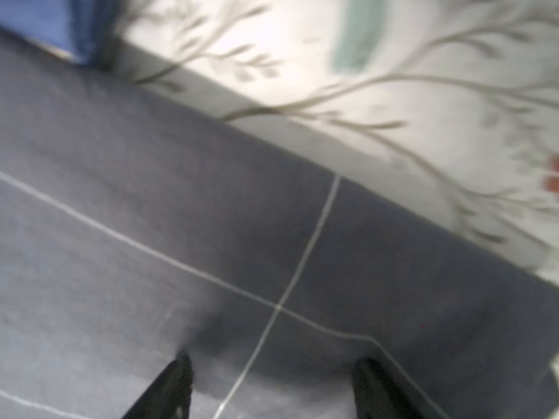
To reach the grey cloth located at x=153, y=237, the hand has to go left.
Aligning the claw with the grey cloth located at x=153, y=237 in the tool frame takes 0.038 m left and 0.046 m up.
